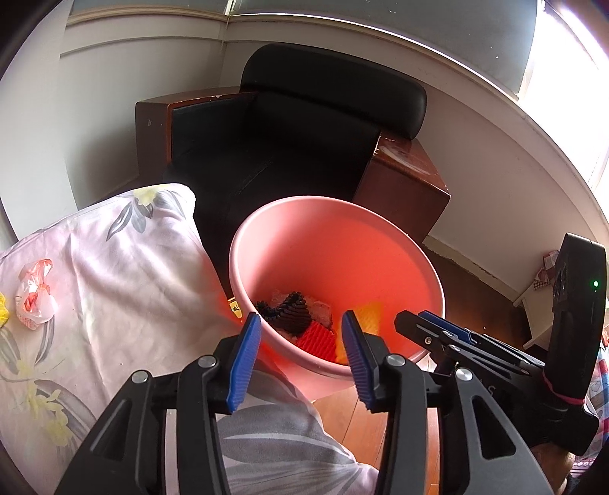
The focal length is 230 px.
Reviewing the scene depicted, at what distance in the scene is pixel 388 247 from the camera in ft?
0.982

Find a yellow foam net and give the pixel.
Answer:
(369, 314)

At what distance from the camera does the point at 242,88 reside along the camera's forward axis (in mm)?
831

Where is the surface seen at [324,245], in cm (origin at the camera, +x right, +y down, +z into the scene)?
(2.9, -1.8, 32.8)

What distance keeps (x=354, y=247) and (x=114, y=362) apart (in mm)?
315

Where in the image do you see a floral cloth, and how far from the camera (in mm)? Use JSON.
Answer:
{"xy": [106, 289], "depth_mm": 166}

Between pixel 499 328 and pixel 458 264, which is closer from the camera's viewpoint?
pixel 499 328

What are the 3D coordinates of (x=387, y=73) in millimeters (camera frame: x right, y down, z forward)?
(341, -750, 685)

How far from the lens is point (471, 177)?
0.904 m

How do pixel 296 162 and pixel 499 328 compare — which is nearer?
pixel 296 162

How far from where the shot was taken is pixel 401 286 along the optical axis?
0.936ft

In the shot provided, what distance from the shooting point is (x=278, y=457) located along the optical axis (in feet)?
0.377

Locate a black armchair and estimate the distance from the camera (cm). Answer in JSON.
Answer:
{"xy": [304, 125], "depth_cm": 82.0}

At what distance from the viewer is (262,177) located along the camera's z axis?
621 mm

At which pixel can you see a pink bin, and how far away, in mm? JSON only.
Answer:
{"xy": [342, 243], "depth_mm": 326}

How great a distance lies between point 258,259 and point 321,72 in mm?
906

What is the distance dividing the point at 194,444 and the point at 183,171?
0.688 meters

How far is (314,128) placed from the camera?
2.681 ft

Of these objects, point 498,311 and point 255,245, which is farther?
point 498,311

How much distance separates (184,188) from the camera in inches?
12.08

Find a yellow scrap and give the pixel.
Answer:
(2, 315)

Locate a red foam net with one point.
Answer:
[316, 341]

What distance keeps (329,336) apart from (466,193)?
1130 mm
